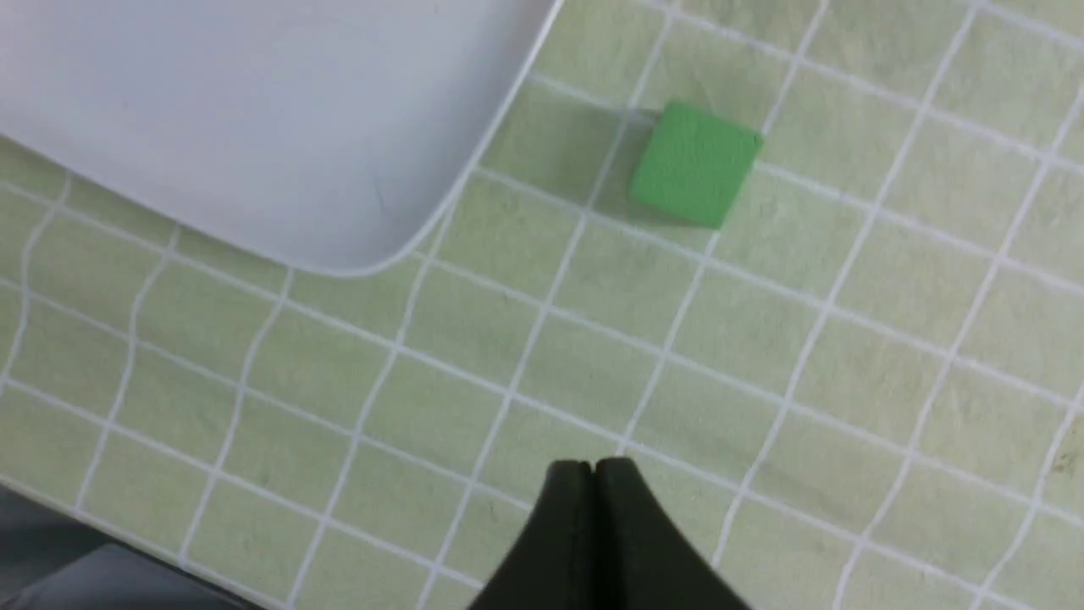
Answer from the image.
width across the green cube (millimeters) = 33
